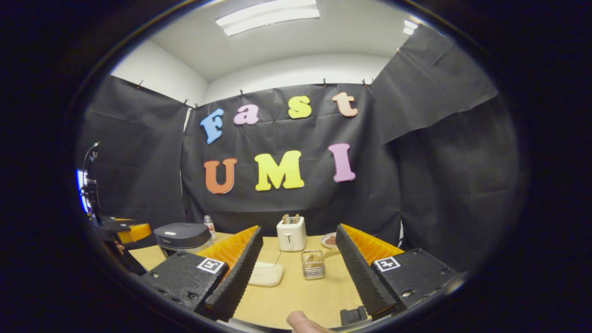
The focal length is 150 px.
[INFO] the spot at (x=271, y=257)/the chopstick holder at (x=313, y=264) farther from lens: spot at (x=271, y=257)
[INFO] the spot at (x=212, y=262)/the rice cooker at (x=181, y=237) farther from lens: rice cooker at (x=181, y=237)
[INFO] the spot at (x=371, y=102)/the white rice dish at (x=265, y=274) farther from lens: spot at (x=371, y=102)
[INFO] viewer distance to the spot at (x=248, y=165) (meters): 1.110
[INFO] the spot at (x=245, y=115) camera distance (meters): 1.199
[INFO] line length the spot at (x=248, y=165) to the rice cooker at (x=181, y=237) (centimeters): 80.8
